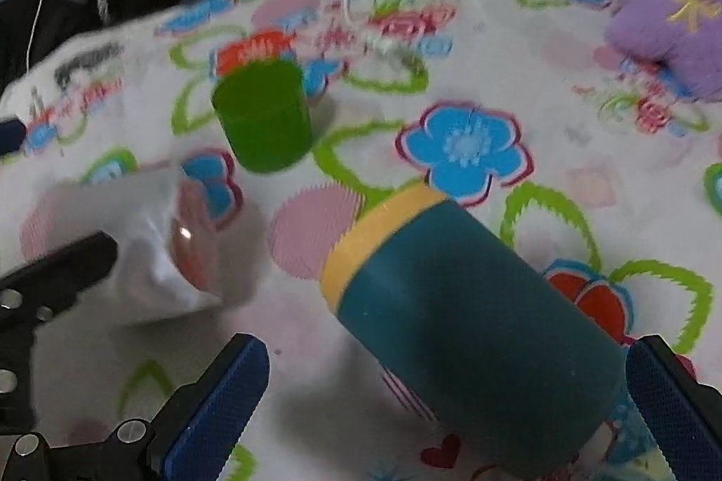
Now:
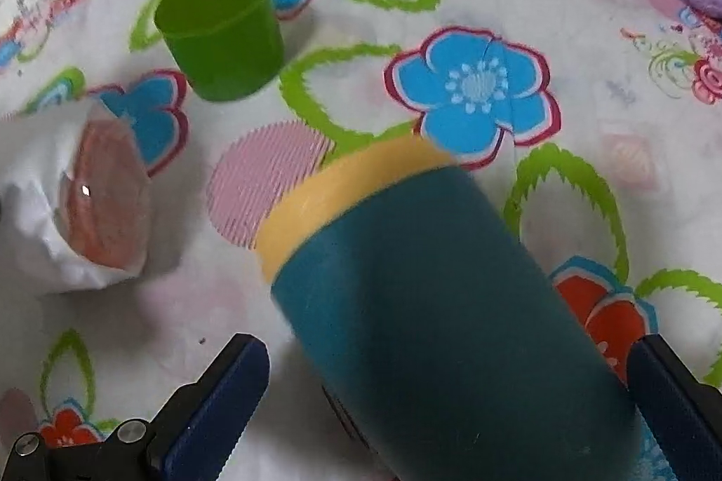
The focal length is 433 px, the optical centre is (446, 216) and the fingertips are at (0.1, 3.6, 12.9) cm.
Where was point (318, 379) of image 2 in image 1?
[379, 372]
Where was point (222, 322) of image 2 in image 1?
[293, 337]
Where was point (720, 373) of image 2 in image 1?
[691, 334]
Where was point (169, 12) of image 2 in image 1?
[221, 100]
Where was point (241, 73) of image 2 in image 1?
[282, 149]
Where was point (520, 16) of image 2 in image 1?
[492, 87]
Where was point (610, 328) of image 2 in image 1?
[594, 307]
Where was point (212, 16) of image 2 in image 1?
[260, 103]
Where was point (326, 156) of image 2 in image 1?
[361, 207]
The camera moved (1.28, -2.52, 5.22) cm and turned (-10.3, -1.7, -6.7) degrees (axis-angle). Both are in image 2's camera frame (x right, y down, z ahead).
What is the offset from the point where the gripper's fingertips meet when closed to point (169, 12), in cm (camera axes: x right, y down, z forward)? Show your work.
Same point in image 1: (221, 100)
Lens distortion: too large to triangulate
Depth by eye ≈ 14.3 cm
Right of the camera ≈ -12.0 cm
Down from the camera ≈ -8.9 cm
Offset = (right, down, depth) − fingertips = (-12.0, -8.9, 14.3) − (0.1, 3.6, 12.9) = (-12.1, -12.5, 1.4) cm
Would the fingertips close on that exact spot? no
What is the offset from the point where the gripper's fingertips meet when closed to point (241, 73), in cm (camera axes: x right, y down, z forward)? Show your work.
Same point in image 1: (282, 149)
Lens distortion: too large to triangulate
Depth by eye ≈ 16.2 cm
Right of the camera ≈ -8.7 cm
Down from the camera ≈ -6.1 cm
Offset = (right, down, depth) − fingertips = (-8.7, -6.1, 16.2) − (0.1, 3.6, 12.9) = (-8.8, -9.7, 3.3) cm
Would the fingertips close on that exact spot? no
